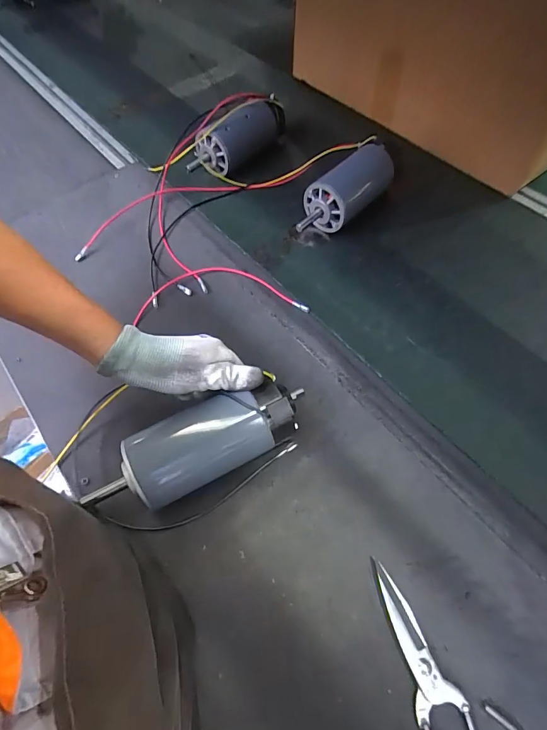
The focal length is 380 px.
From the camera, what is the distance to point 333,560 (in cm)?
36.1

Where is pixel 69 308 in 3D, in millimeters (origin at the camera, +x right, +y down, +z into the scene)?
(-172, -47, 321)

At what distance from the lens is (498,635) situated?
32.9 cm

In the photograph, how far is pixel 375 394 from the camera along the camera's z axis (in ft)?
1.464

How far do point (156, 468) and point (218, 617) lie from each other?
143 millimetres

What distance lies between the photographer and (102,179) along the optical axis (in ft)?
2.167

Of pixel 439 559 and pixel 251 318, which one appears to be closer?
pixel 439 559

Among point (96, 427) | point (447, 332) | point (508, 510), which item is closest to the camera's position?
point (508, 510)

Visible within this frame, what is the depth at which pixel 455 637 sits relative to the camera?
1.087ft

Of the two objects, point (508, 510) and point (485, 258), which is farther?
point (485, 258)

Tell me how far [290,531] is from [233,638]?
0.101 metres

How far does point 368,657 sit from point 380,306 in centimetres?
39.2

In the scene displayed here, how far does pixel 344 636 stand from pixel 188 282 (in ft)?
1.467

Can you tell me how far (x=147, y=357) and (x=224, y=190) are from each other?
43.2 centimetres

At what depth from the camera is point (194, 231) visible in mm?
603

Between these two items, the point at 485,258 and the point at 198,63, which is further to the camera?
the point at 198,63

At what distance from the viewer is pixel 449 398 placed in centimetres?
43.9

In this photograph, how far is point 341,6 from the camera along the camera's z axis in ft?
2.254

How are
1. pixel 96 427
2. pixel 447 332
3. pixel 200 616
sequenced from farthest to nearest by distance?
1. pixel 447 332
2. pixel 96 427
3. pixel 200 616

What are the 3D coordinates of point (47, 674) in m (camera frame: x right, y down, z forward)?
(-0.107, 0.147, 0.181)

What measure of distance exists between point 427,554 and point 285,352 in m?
0.264

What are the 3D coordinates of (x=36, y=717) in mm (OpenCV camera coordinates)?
(-106, 157, 170)

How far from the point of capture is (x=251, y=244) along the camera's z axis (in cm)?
59.6
